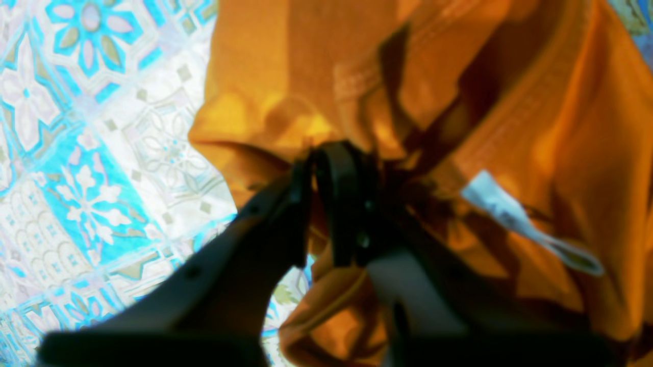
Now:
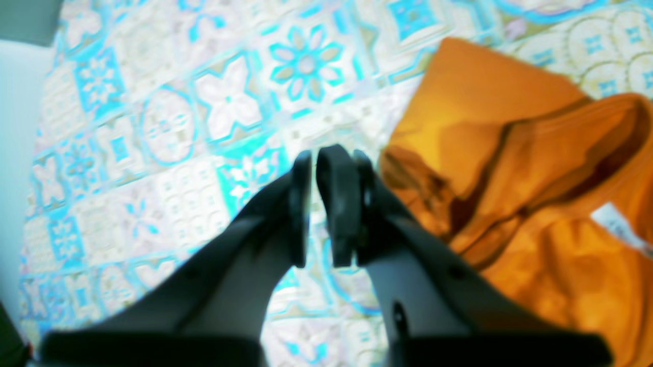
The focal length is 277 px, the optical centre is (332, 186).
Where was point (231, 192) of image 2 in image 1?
[68, 217]
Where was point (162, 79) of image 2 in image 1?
out of view
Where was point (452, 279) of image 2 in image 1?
on the gripper
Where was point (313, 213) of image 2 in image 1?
[168, 227]
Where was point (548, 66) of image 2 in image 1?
out of view
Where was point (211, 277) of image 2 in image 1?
on the gripper
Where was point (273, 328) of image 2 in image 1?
hidden
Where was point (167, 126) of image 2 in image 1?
out of view
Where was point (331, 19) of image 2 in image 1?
out of view
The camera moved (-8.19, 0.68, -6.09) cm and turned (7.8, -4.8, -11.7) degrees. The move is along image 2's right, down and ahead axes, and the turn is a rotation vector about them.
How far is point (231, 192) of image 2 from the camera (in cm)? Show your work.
In image 1: (68, 217)
Lens distortion: small
Without the rotation = (68, 217) rotated by (-7.8, 4.8, 11.7) degrees = (102, 203)
Disparity in x = 102 - 231 = -129 px
Pixels from centre = 102 - 332 = -230 px
Depth = (focal length × move right - pixels from centre × move ahead) / disparity = (277 × (-8.19) - (-230) × (-6.09)) / (-129) = (-2268.63 - 1400.7) / (-129) = -3669.33 / (-129) = 28.4 cm
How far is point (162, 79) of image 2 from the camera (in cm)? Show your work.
In image 1: out of view, so can't triangulate
Estimated depth ≈ 30.8 cm
